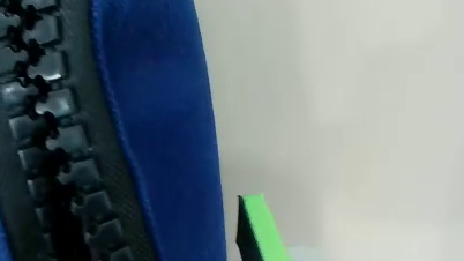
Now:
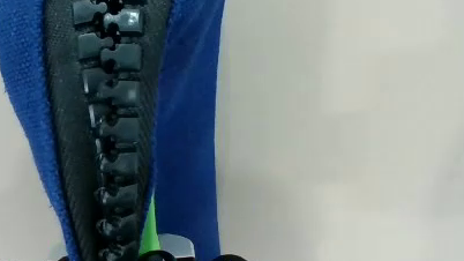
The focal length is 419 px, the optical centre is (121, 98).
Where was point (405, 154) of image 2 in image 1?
[431, 152]
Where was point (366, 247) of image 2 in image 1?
[389, 252]
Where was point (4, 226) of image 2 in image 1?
out of view
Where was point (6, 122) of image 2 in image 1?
out of view
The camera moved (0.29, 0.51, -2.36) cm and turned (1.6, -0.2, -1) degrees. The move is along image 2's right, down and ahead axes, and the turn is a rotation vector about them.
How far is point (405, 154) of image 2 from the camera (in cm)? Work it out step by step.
Same point in image 1: (431, 152)
Lens distortion: too large to triangulate
Depth: about 21.0 cm
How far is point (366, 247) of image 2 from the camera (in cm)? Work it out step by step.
Same point in image 1: (389, 252)
Lens distortion: too large to triangulate
Depth: about 22.1 cm
